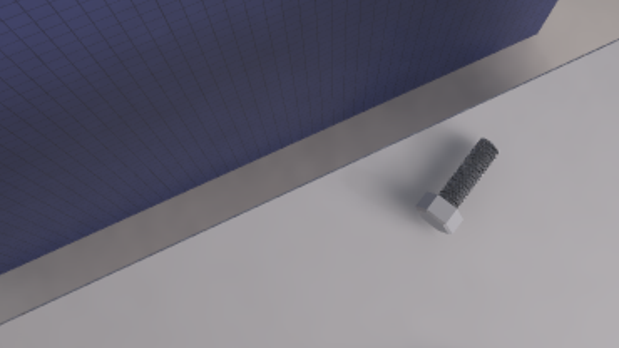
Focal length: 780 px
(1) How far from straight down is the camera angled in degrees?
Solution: ~13°
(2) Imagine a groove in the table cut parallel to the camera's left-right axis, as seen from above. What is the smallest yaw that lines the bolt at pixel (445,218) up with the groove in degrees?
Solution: ~51°
